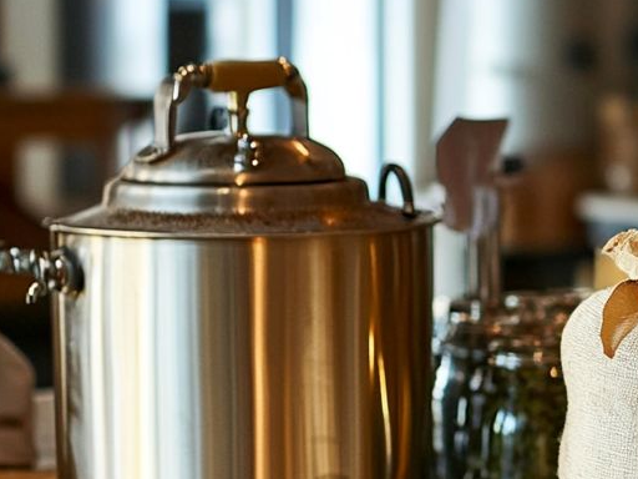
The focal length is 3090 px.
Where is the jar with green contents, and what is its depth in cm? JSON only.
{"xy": [520, 454], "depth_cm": 211.9}
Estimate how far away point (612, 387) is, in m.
1.947
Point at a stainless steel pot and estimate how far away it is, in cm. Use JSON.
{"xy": [239, 356], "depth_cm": 205.1}
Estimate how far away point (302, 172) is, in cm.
208.7
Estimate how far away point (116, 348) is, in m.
2.074
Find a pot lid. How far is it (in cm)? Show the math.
Location: (238, 169)
Edge pixels: (62, 217), (404, 175)
Apparent size = sqrt((404 - 62)^2 + (217 - 175)^2) = 345 px
True size: about 23.2 cm
Depth = focal length * true size / apparent size = 3090 * 23.2 / 345 = 207.8 cm
